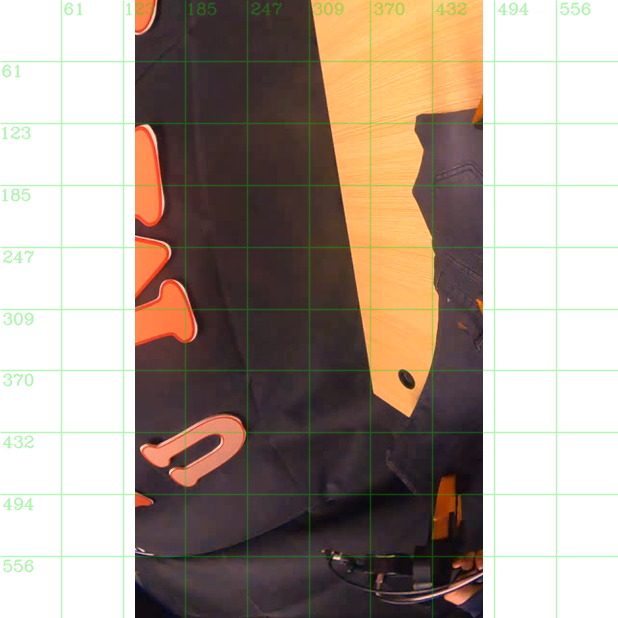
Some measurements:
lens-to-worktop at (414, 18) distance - 25.0 cm
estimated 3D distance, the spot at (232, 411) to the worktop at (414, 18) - 79.1 cm
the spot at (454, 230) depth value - 33.9 cm
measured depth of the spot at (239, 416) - 64.7 cm
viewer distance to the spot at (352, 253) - 65.1 cm
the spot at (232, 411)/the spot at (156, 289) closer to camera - the spot at (156, 289)
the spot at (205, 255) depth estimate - 47.2 cm
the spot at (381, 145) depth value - 43.2 cm
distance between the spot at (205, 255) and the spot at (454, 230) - 41.7 cm
